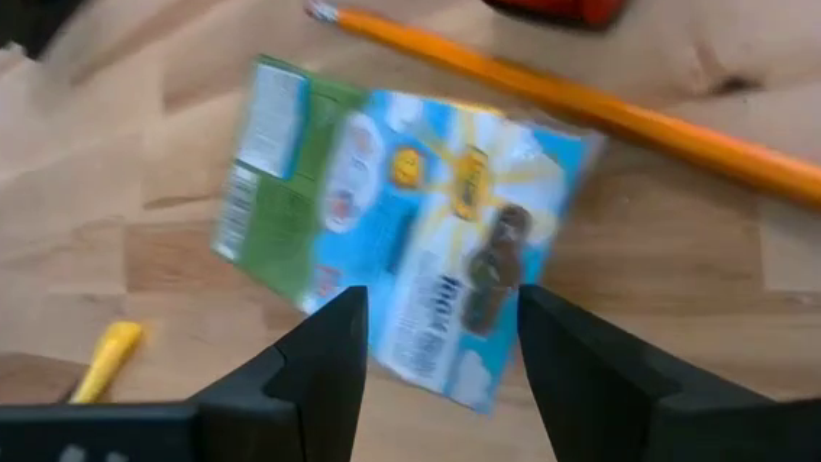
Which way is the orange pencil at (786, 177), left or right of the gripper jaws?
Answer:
Right
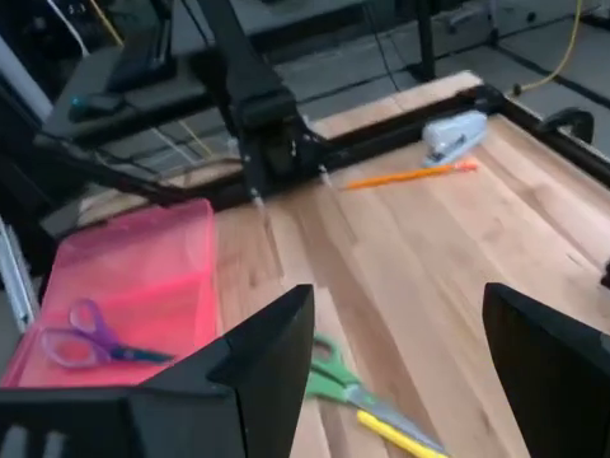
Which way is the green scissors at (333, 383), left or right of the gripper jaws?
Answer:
Left
